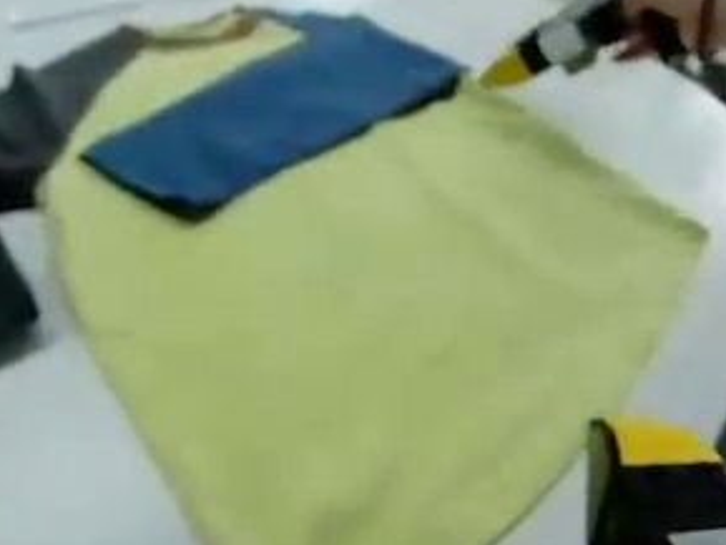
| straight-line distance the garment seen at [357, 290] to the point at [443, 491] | 10 cm |
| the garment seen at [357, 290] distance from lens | 24 cm |
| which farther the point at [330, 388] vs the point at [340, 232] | the point at [340, 232] |
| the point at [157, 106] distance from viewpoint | 31 cm |
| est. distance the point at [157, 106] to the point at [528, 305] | 25 cm |
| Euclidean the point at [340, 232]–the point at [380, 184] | 5 cm |
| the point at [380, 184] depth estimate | 30 cm |
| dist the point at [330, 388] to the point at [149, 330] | 8 cm |
